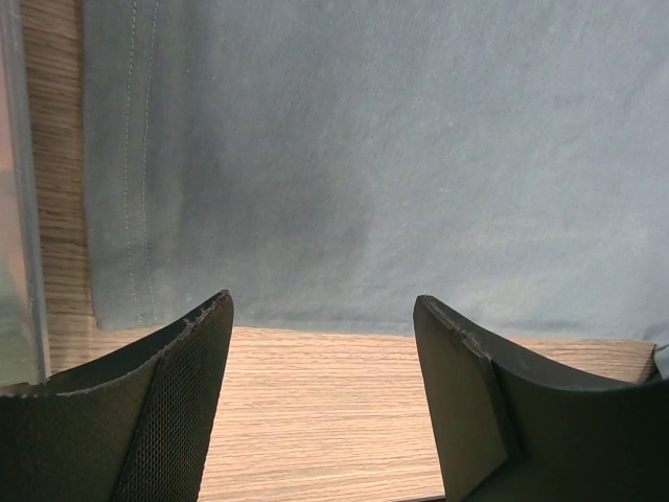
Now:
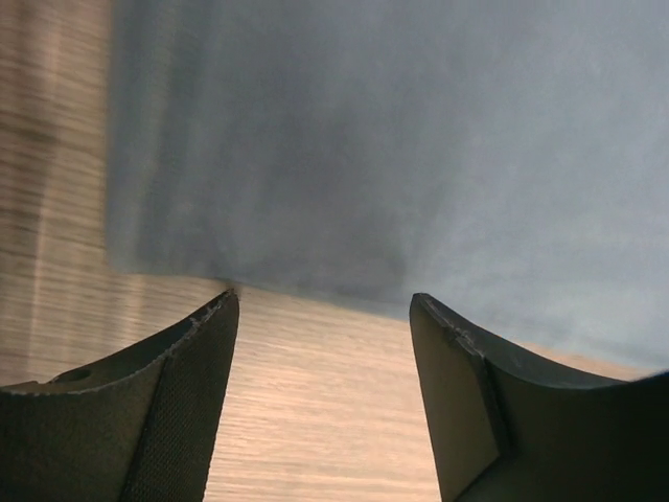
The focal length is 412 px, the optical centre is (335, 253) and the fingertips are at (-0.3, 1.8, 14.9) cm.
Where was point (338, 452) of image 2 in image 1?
[312, 454]
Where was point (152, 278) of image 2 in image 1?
[137, 332]
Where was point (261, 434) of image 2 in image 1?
[245, 449]
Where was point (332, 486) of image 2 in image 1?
[313, 486]
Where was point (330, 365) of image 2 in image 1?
[293, 380]
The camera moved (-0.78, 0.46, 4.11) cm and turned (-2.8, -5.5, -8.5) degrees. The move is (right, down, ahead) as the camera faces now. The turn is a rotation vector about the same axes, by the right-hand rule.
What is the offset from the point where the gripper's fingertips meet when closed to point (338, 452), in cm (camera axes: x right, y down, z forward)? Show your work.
In image 1: (312, 454)
Lens distortion: small
With the camera's turn undone = (312, 454) rotated by (2.8, 5.5, 8.5) degrees = (324, 426)
Disparity in y = 426 − 452 = -26 px
Pixels from centre = 426 − 253 = 173 px
Depth = (focal length × move down − pixels from centre × move ahead) ÷ disparity = (412 × 0.46 − 173 × 4.11) ÷ (-26) = (189.52 − 711.03) ÷ (-26) = -521.51 ÷ (-26) = 20.1 cm
Right of the camera = (x − centre x) × depth ÷ focal length = (338 − 335) × 20.1 ÷ 412 = 0.1 cm
Down from the camera = (y − centre y) × depth ÷ focal length = (452 − 253) × 20.1 ÷ 412 = 9.7 cm
From the fingertips = (right, down, depth) − fingertips = (0.1, 9.7, 20.1) − (-0.3, 1.8, 14.9) = (0.4, 7.9, 5.2) cm
Between the fingers? no
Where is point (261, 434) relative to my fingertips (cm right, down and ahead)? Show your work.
In image 1: (245, 449)
Lens distortion: small
With the camera's turn undone = (245, 449) rotated by (2.8, 5.5, 8.5) degrees = (262, 410)
Disparity in y = 410 − 434 = -24 px
Pixels from centre = 410 − 253 = 157 px
Depth = (focal length × move down − pixels from centre × move ahead) ÷ disparity = (412 × 0.46 − 157 × 4.11) ÷ (-24) = (189.52 − 645.27) ÷ (-24) = -455.75 ÷ (-24) = 19.0 cm
Right of the camera = (x − centre x) × depth ÷ focal length = (261 − 335) × 19.0 ÷ 412 = -3.4 cm
Down from the camera = (y − centre y) × depth ÷ focal length = (434 − 253) × 19.0 ÷ 412 = 8.3 cm
From the fingertips = (right, down, depth) − fingertips = (-3.4, 8.3, 19.0) − (-0.3, 1.8, 14.9) = (-3.1, 6.5, 4.1) cm
Between the fingers? no
